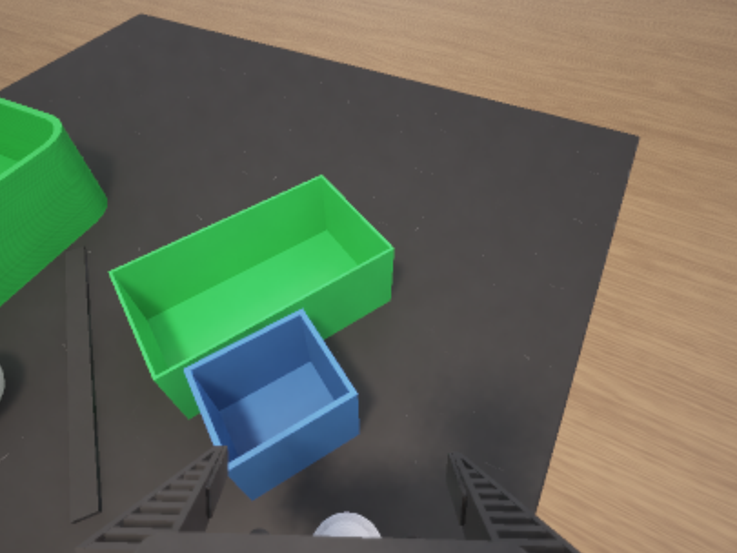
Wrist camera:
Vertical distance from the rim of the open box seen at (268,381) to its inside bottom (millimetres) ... 63
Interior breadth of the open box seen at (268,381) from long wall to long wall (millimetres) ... 59
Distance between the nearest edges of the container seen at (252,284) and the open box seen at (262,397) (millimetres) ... 5
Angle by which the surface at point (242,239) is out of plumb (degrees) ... 0
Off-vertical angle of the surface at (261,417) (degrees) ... 90
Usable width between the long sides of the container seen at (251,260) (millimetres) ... 92
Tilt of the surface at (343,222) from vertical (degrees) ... 0
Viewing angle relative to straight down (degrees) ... 37
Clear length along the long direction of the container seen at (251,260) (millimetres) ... 169
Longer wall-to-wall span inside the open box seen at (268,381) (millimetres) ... 71
